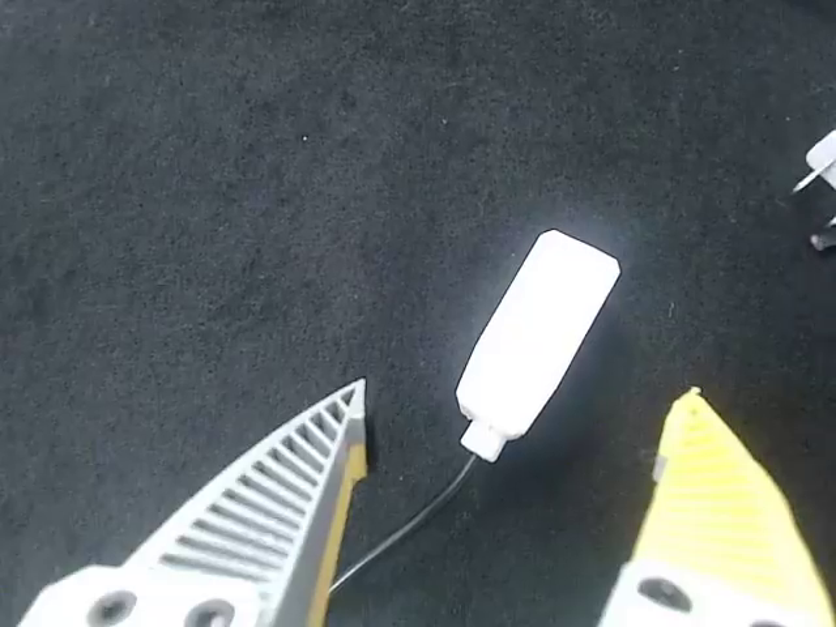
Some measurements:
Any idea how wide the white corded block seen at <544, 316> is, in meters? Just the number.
0.021
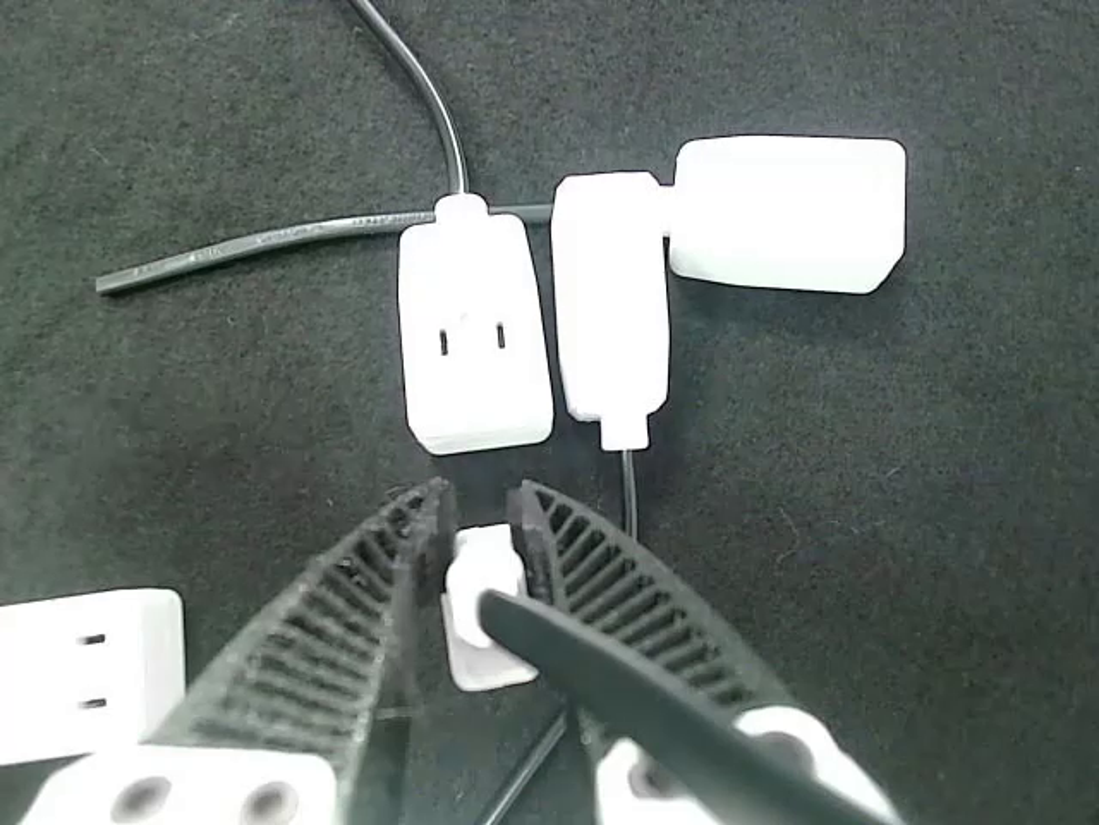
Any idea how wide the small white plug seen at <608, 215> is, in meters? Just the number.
0.023
